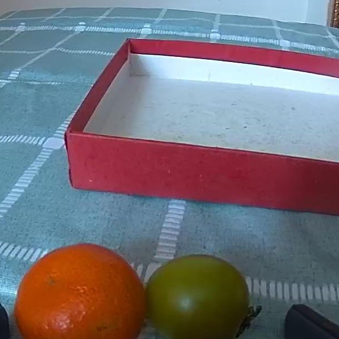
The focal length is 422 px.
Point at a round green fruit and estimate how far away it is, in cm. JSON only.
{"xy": [197, 304], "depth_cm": 12.9}
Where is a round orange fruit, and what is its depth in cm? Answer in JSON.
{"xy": [80, 307], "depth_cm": 12.1}
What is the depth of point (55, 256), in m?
0.134
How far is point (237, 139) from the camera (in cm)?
26.6
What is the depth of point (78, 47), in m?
0.452
